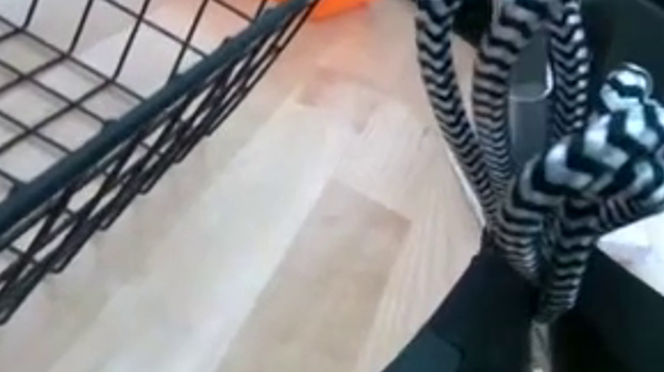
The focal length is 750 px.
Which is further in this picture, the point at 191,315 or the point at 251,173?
the point at 251,173

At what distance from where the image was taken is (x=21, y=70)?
359 millimetres

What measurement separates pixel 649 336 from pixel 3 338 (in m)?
0.232

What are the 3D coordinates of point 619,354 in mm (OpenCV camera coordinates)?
(27, 16, 67)

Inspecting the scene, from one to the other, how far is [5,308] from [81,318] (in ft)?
0.077

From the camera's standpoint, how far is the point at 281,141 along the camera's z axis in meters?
0.398

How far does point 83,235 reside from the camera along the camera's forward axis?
296mm

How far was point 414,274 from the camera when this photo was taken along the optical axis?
1.181 ft

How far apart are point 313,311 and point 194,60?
17.1cm

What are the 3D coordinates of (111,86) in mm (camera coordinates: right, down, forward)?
(-103, -49, 375)

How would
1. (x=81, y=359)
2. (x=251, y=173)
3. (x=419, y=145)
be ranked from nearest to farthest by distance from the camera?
(x=81, y=359), (x=251, y=173), (x=419, y=145)

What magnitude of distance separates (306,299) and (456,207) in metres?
0.129

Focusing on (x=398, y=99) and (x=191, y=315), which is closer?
(x=191, y=315)

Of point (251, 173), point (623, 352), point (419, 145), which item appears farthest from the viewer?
point (419, 145)

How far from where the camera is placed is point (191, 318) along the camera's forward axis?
0.958ft

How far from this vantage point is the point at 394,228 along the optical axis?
38.0 cm

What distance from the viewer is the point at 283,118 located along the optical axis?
0.414 m

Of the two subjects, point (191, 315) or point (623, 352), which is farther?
point (191, 315)

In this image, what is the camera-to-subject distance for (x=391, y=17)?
1.869 feet

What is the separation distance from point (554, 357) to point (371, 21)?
480mm

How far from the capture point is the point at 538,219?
77mm

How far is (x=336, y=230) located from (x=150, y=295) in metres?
0.098

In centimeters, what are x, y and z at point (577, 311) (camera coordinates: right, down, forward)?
(2.7, 1.4, 8.0)
